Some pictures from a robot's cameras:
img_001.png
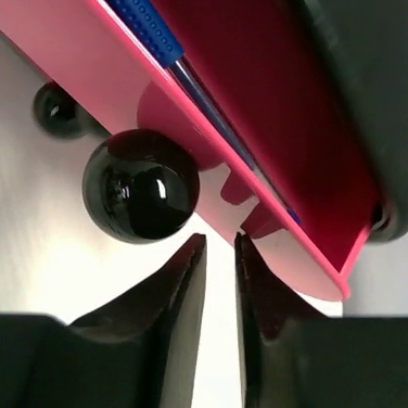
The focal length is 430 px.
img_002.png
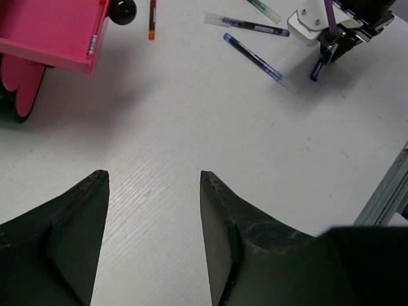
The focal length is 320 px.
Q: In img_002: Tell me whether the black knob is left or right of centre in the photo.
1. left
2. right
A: 1
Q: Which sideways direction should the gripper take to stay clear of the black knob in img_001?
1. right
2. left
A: 1
